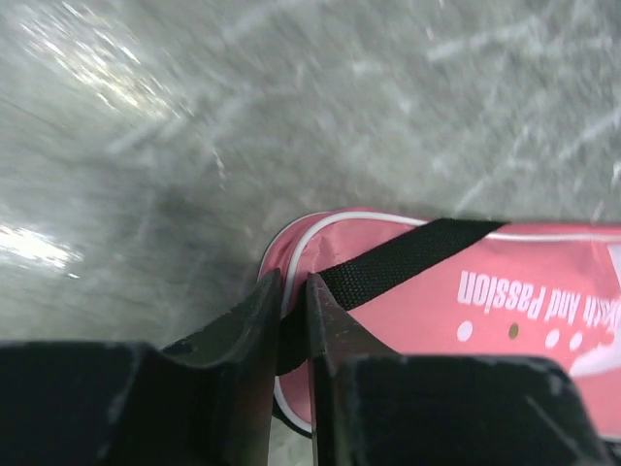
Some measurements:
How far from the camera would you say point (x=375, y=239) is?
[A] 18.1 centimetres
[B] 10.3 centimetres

[A]

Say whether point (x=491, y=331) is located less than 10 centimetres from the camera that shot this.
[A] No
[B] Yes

[A]

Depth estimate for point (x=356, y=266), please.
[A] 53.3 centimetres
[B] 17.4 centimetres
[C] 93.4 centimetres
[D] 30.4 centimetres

[B]

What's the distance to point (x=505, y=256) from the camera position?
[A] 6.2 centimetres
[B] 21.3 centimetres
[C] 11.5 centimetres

[B]

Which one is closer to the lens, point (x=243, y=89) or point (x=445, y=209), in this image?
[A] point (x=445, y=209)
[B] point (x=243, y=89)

[B]

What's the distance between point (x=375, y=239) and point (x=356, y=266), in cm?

1.8 centimetres

